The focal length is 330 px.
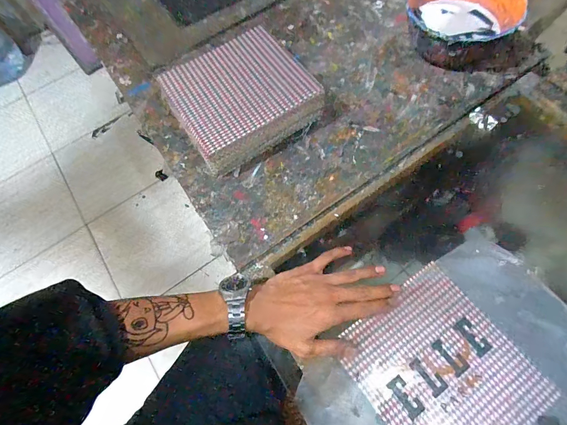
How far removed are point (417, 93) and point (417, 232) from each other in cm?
24.1

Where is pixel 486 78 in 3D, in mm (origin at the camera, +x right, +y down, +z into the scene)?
(332, -219, 533)

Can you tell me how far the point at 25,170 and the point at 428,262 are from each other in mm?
1466

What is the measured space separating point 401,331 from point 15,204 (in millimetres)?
1479

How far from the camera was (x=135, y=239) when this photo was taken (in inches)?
43.53

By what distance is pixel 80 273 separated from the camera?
3.463 feet

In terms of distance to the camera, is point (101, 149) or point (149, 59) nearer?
point (149, 59)

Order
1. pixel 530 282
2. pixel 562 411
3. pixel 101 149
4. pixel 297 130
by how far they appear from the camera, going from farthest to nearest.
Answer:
pixel 101 149 → pixel 297 130 → pixel 530 282 → pixel 562 411

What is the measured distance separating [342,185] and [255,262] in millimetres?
167

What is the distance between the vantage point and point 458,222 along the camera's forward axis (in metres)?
0.438

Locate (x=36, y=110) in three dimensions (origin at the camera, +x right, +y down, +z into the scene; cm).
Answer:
(-95.1, -39.4, 125.6)

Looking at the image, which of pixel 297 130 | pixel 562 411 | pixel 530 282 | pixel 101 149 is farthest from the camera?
pixel 101 149

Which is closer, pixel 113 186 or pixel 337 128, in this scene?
pixel 337 128

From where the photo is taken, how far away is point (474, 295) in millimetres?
402

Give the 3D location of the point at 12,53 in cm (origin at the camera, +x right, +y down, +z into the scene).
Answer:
(-105.2, -61.6, 126.3)

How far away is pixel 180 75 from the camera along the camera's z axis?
0.480 m

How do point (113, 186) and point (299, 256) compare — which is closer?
point (299, 256)

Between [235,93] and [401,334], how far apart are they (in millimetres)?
391

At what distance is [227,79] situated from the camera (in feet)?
1.591

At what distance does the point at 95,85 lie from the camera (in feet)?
4.263

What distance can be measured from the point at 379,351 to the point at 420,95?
39.7 centimetres

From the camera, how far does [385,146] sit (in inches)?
19.60

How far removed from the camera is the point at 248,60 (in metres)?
0.495
